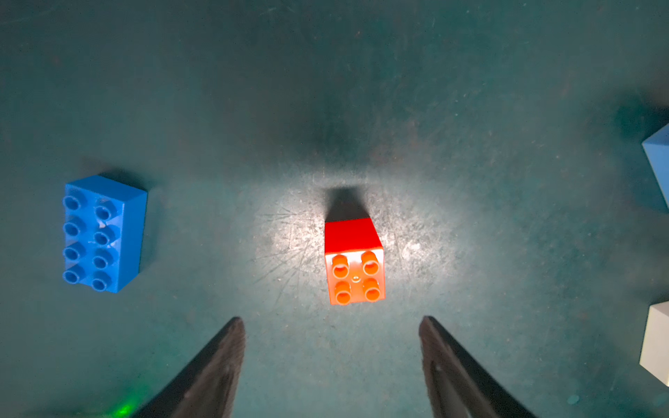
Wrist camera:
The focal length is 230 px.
Looking from the camera, how much further away is the spot at (520, 239) than the blue brick at (102, 235)? -> 2.2cm.
which is deeper the spot at (128, 130) or the spot at (564, 281) -> The spot at (564, 281).
So how far away from us is the red brick at (353, 266) in this picture? -> 12.6cm.
What's farther from the viewpoint: the spot at (383, 207) or the spot at (258, 382)? -> The spot at (258, 382).
how far is it the red brick at (353, 266) to the blue brick at (102, 235) -> 15.1cm.
Please report the distance between the lens and the spot at (407, 104). -> 13.5cm.
